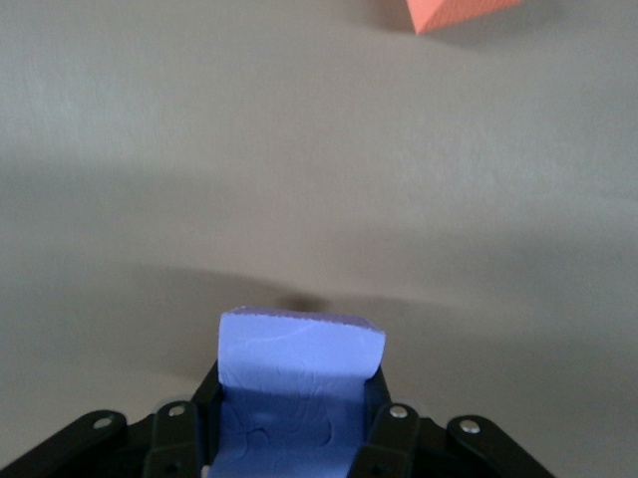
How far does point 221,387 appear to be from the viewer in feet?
0.44

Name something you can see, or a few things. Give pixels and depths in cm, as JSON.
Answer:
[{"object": "purple-blue block", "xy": [299, 349], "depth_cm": 12.9}]

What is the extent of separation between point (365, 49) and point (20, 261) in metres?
0.22

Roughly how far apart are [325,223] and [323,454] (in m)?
0.12

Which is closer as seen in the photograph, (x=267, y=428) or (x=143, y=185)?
(x=267, y=428)

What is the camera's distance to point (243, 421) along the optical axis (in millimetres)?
126

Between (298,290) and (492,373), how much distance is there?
0.13 metres

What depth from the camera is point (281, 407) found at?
0.13 m

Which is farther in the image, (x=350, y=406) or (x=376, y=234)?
(x=376, y=234)

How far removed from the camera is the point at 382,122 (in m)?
0.21

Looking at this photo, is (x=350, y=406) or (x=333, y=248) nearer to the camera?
(x=350, y=406)

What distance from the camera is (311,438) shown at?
127 mm

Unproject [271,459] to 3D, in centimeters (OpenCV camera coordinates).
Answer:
(-1.6, 7.0, 12.5)

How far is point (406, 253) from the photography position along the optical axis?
0.23 m

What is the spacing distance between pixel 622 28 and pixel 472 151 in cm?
10.5

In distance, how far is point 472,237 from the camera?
8.88 inches

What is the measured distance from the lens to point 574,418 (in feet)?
0.81

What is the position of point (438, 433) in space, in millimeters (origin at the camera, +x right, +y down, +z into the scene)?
(34, 56, 113)
